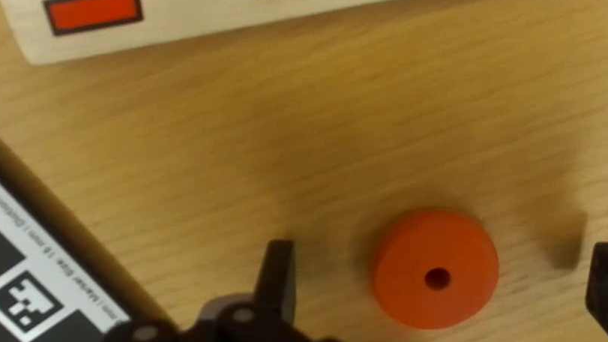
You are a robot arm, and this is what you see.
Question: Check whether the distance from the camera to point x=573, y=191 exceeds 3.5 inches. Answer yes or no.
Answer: Yes

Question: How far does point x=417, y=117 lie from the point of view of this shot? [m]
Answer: Around 0.148 meters

